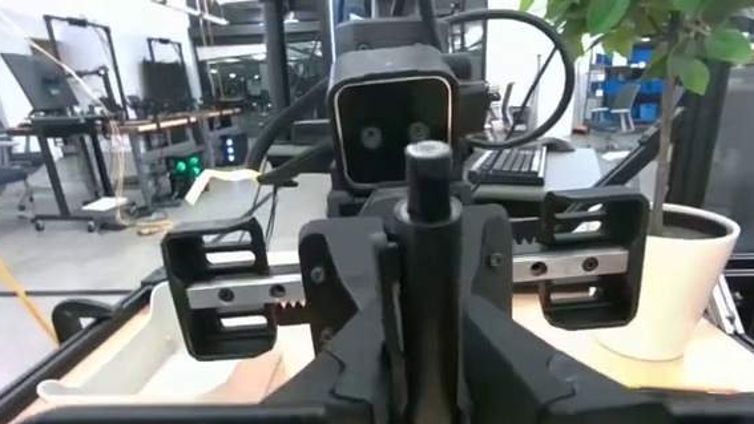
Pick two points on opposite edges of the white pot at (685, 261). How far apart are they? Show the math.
Real size: about 17.2 cm
Edge pixels: (632, 357), (705, 212)
Apparent size = sqrt((705 - 632)^2 + (357 - 212)^2) = 162 px
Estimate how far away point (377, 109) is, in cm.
16.6
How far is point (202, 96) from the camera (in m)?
5.029
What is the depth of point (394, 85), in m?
0.161
